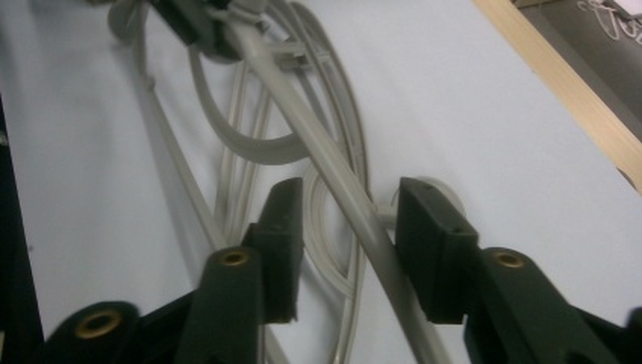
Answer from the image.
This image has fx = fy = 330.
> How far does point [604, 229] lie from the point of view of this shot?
0.300 m
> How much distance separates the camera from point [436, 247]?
0.076 m
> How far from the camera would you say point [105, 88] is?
0.270 m
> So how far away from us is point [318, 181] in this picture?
0.266 m
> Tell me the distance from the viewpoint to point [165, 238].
0.230 m
